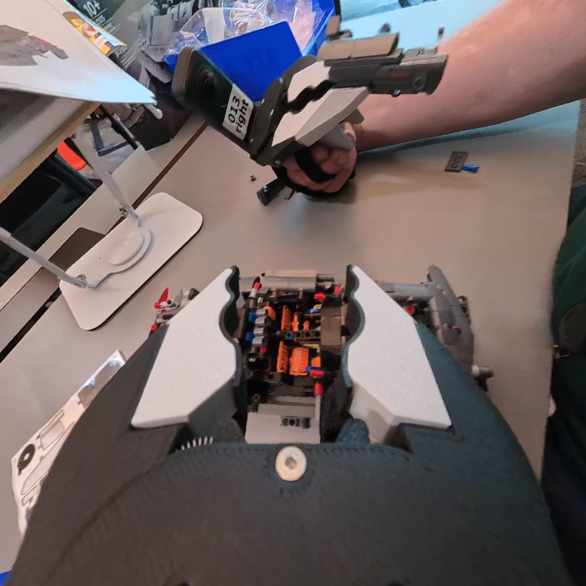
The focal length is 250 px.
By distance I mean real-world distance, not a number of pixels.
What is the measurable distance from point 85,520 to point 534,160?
404 mm

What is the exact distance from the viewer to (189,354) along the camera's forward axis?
78 millimetres

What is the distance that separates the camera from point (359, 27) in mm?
536

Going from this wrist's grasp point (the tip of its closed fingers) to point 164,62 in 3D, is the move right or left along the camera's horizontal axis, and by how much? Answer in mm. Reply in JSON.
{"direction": "left", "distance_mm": 261}

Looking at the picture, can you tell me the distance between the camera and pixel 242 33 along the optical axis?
1.336 feet

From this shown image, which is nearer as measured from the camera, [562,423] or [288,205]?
[562,423]

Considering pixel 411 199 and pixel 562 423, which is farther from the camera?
pixel 411 199

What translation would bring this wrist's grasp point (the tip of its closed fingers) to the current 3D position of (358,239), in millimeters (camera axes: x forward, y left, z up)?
(124, -74, 45)

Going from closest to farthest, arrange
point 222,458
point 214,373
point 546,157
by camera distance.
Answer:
point 222,458 < point 214,373 < point 546,157

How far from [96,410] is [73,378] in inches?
12.86

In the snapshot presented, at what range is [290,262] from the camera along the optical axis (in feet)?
0.943

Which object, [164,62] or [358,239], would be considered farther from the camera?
[164,62]

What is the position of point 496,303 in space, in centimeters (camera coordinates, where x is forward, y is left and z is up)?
(20.5, -16.9, -0.9)

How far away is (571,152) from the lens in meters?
0.250

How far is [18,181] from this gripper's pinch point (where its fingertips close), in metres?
0.292

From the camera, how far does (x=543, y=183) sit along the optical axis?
0.243m

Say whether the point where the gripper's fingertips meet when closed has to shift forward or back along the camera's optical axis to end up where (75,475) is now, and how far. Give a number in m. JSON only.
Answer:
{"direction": "back", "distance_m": 0.101}

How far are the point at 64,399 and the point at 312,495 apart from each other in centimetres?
37.2

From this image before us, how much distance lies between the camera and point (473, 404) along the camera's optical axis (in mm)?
64

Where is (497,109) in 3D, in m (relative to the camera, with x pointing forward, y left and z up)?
(0.257, -0.214, 0.192)

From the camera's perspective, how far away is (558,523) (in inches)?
6.26

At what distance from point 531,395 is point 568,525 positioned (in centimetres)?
7.8

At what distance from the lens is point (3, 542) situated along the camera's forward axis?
226mm

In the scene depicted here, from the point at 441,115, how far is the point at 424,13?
0.419 metres

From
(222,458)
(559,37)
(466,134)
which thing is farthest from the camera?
(466,134)

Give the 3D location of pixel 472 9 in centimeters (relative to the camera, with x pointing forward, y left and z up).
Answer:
(43.6, -31.8, 50.3)

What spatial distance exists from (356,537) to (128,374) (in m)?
0.068
